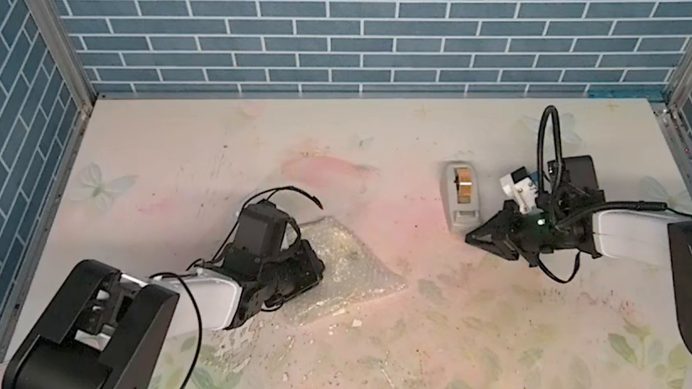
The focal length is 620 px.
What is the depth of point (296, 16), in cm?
112.4
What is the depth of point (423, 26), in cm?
113.9
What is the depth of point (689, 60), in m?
1.176
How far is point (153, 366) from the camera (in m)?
0.515
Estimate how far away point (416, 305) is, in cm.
95.4
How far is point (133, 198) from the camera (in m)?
1.083
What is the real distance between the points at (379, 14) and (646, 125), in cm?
57.2
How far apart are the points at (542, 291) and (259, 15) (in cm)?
67.9
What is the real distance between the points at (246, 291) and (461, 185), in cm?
45.4
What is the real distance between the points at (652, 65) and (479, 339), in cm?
67.7
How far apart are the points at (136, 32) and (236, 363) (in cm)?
63.0
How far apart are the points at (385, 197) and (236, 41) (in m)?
0.406
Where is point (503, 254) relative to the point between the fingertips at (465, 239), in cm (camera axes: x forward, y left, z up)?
-5.9, -4.6, -1.6
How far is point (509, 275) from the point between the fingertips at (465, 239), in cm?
9.2
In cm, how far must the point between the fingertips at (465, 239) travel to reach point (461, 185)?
9.8
